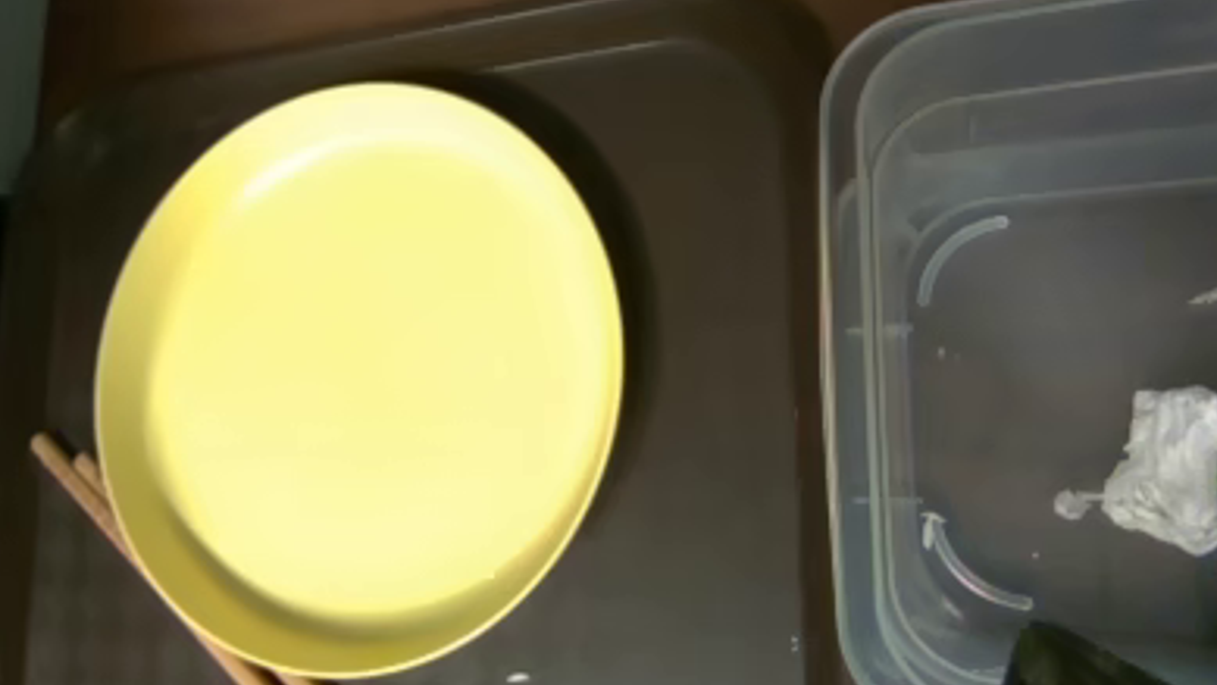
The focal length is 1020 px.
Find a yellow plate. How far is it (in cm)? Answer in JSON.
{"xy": [358, 355], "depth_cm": 33.5}
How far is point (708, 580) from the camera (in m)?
0.28
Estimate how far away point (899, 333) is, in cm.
26.9
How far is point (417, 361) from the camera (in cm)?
32.6
